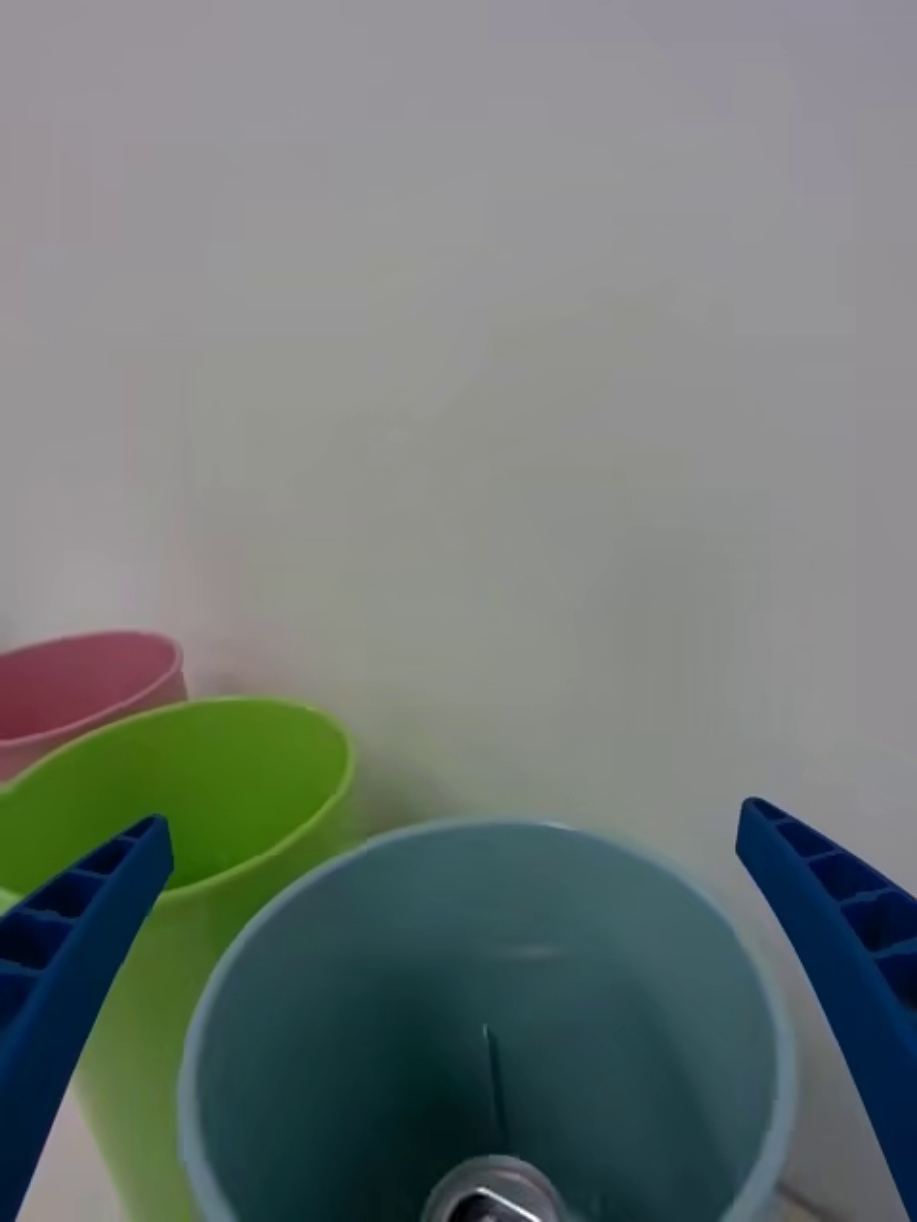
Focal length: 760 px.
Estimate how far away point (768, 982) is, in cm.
20.5
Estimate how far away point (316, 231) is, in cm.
34.9
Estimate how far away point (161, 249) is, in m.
0.422
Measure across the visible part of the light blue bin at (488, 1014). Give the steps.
Real span ≈ 16.0 cm
Edge pixels: (193, 1022), (780, 1022)
Apparent span = 780 - 193 = 587 px
